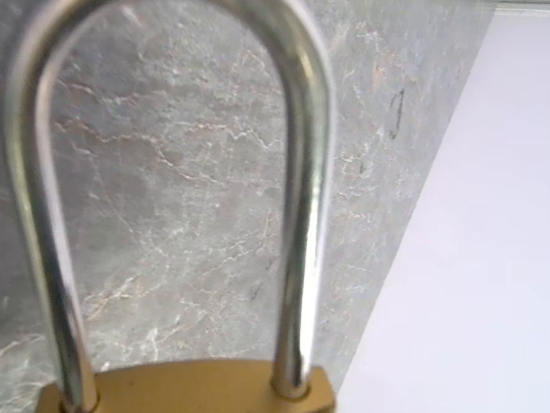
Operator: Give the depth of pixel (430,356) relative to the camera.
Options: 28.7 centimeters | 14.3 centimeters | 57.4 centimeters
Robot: 57.4 centimeters
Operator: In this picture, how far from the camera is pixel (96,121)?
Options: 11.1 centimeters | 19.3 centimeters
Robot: 11.1 centimeters
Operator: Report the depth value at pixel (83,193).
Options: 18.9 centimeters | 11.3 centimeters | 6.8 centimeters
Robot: 11.3 centimeters
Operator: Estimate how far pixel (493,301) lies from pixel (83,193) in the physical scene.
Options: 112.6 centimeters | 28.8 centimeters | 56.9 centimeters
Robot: 56.9 centimeters
